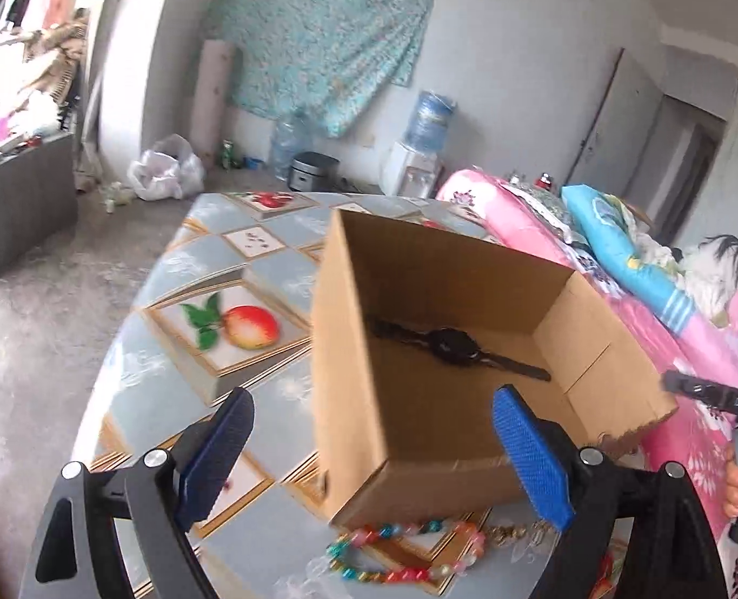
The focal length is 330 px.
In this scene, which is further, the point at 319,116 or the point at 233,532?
the point at 319,116

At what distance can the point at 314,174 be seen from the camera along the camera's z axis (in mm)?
1609

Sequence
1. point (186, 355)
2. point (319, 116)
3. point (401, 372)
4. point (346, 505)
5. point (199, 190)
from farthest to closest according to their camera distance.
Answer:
point (319, 116)
point (199, 190)
point (401, 372)
point (186, 355)
point (346, 505)

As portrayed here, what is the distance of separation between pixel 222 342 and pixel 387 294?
0.528 ft

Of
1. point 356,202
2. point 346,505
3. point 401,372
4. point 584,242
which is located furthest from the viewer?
point 584,242

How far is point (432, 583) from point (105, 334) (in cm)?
95.1

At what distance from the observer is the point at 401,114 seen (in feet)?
6.087

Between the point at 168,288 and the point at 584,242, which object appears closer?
the point at 168,288

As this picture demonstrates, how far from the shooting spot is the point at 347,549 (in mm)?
157

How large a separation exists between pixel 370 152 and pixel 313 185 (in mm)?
574

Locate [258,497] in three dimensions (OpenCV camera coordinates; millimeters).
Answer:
(-68, 120, 168)

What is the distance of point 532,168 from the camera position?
2.145 meters

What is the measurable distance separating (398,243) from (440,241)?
41mm

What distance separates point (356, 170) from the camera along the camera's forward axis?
205.7 centimetres

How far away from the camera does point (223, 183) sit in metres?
1.590

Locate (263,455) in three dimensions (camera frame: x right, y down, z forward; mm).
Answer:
(-69, 101, 192)

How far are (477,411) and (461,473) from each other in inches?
6.44

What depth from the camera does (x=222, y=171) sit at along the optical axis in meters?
1.715

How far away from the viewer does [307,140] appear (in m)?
1.792

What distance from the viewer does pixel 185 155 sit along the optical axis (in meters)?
1.396

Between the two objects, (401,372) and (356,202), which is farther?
(356,202)

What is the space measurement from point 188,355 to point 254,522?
0.444ft

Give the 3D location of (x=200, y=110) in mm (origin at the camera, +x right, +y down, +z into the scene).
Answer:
(-941, -1052, 1452)
